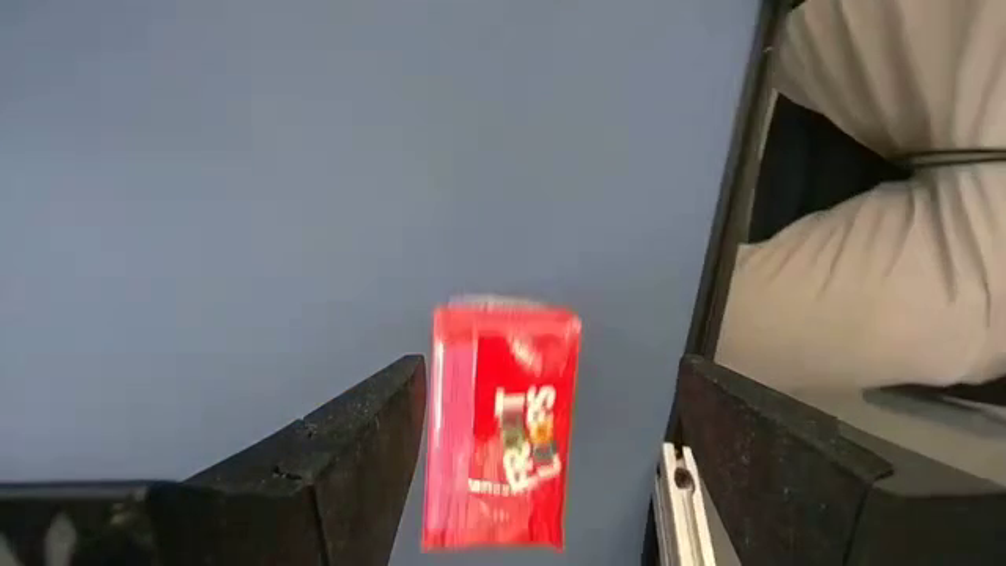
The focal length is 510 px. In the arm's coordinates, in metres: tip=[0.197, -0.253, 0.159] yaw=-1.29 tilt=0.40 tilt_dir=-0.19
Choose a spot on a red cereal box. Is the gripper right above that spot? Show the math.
Red cereal box: at (505, 343)
Spot straight below the gripper: (511, 350)
Gap right in the picture ≈ -0.001 m
Gap up in the picture ≈ 0.002 m
Picture right, in the arm's axes = (cos(yaw), sin(yaw)) = (cos(-1.29), sin(-1.29)) = (0.277, -0.961)
Picture up, in the arm's axes = (-sin(yaw), cos(yaw)) = (0.961, 0.277)
Move = gap right × picture right + gap up × picture up = -0.001 × (0.277, -0.961) + 0.002 × (0.961, 0.277) = (0.002, 0.002) m
New position = tip + move = (0.197, -0.253) + (0.002, 0.002) = (0.199, -0.251) m
Distance to move = √(0.002² + 0.002²) = 0.003 m
Lined up (within 0.02 m)? 0.003 < 0.02, so yes
